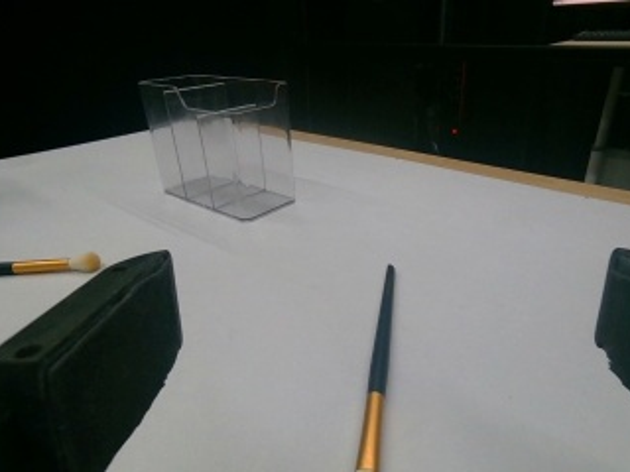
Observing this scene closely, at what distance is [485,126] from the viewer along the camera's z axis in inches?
70.71

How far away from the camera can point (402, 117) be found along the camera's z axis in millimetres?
1787

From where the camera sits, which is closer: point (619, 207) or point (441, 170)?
point (619, 207)

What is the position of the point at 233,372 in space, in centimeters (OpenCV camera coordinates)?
(-3.7, 6.3, 19.9)

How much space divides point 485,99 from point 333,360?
1842 mm

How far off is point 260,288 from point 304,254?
4.6 cm

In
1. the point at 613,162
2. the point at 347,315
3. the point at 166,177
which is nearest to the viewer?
the point at 347,315

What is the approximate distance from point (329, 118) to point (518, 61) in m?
0.678

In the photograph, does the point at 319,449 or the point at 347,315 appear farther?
the point at 347,315

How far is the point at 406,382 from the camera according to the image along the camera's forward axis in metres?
0.186

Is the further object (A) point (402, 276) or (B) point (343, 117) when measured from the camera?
(B) point (343, 117)

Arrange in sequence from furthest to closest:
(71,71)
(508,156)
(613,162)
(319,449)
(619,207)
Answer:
(508,156)
(613,162)
(71,71)
(619,207)
(319,449)

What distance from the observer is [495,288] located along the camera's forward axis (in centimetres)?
24.7

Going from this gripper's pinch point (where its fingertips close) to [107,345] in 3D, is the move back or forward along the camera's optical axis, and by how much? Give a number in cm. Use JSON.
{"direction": "back", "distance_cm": 4.3}

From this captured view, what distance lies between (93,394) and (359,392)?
13.6 cm

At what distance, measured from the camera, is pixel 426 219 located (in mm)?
339

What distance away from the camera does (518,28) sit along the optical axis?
149.9 cm

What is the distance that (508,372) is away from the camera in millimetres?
186

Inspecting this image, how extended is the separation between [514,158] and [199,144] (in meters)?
1.621

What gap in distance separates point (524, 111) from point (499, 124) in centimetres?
13.2

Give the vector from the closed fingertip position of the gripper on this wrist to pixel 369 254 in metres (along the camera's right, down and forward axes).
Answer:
(0.020, 0.006, 0.180)

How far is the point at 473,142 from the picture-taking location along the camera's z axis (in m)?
1.872

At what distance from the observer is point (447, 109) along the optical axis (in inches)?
75.98

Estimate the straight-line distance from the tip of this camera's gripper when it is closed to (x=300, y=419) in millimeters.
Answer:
94

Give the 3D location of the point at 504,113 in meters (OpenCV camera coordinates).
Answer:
(0.774, -0.501, 1.683)

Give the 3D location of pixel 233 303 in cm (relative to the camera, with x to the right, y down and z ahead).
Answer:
(-4.6, 3.9, 24.9)

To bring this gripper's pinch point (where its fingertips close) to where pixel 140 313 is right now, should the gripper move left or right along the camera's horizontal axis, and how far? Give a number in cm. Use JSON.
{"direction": "left", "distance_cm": 4.8}
